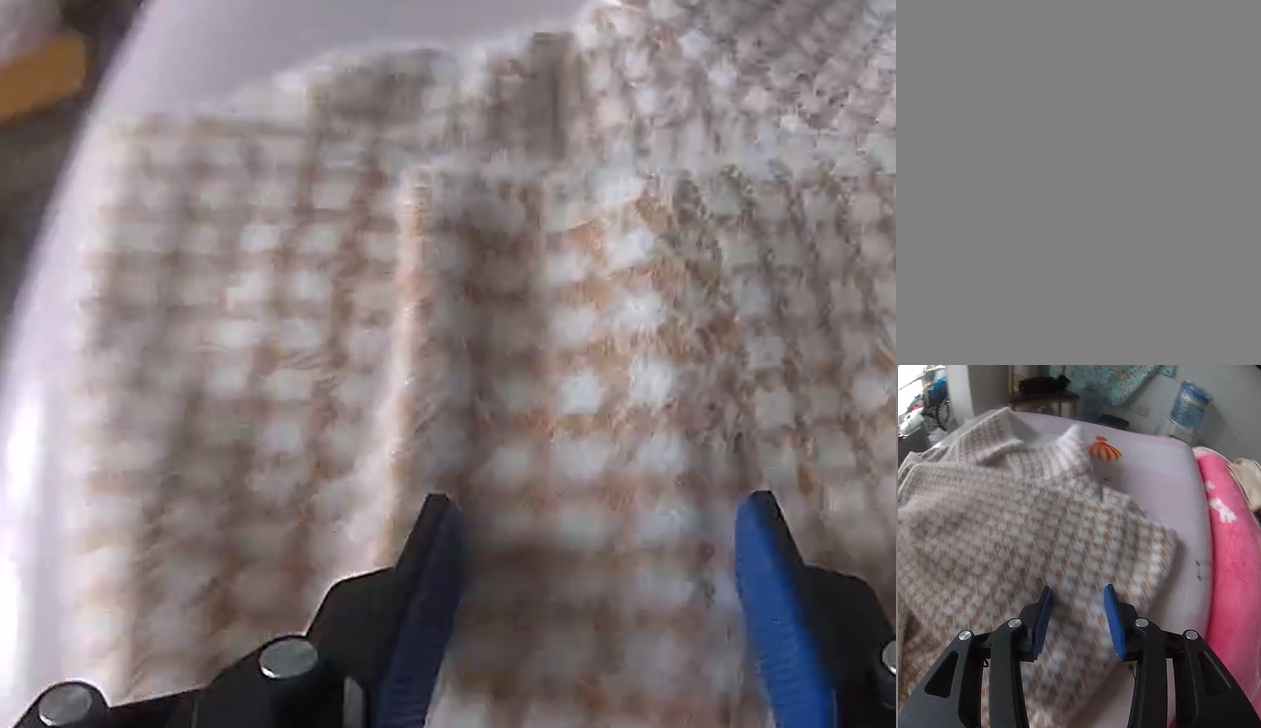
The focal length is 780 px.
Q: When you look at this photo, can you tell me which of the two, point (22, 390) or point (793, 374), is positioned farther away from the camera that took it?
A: point (22, 390)
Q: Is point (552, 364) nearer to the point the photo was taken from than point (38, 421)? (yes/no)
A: yes
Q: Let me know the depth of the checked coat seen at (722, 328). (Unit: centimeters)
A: about 13.0 cm
